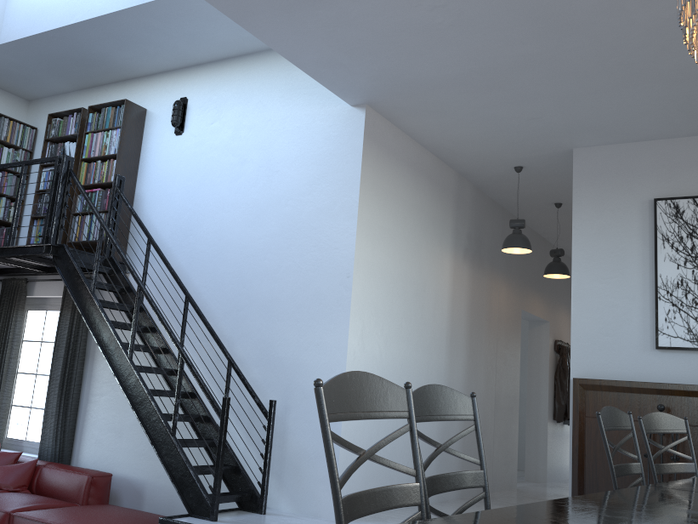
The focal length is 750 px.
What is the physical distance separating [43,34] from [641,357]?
6092 millimetres

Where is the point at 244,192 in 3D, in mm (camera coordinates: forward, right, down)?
(6765, -946, -627)

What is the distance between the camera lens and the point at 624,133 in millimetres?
6529

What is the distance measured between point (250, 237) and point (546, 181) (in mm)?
3352

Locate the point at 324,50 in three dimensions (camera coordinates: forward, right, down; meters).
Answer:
(5.35, -0.18, -1.52)

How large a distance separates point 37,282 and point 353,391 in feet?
23.6

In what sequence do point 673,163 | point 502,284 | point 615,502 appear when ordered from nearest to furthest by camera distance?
point 615,502 → point 673,163 → point 502,284

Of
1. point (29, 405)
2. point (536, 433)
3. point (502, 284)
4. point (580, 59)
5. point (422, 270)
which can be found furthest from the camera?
point (536, 433)

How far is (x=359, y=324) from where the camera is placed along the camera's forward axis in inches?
240

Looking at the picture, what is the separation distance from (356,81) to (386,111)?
24.9 inches

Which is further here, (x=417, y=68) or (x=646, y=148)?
(x=646, y=148)

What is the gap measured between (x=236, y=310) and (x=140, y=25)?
2.70m

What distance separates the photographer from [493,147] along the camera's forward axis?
7.11 meters

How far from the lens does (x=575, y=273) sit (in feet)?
22.2

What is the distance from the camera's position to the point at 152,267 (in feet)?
22.2

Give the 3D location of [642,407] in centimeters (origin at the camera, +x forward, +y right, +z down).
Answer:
(625, 238, 118)

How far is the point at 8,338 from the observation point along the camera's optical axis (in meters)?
7.86

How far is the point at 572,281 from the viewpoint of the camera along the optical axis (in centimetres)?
676

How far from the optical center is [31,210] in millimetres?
7817

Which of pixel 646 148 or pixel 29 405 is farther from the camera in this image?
pixel 29 405

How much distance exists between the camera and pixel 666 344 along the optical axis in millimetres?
6241

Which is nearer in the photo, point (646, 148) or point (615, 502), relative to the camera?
point (615, 502)

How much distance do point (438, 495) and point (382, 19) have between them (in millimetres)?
4576
